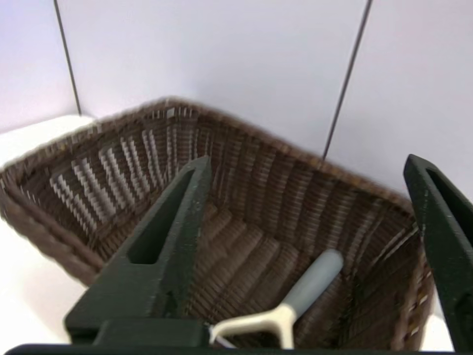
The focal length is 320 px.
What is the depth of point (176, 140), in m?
0.38
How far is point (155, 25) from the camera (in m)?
0.35
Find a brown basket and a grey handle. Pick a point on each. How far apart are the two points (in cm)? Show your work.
Brown basket: at (292, 208), depth: about 34.2 cm
Grey handle: at (325, 267), depth: about 32.4 cm
Difference across the image: about 6.7 cm
Depth difference = 34.2 - 32.4 = 1.8 cm
Straight-line distance = sqrt(difference across the image^2 + depth difference^2) = sqrt(6.7^2 + 1.8^2) = 6.9 cm
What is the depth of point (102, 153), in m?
0.31
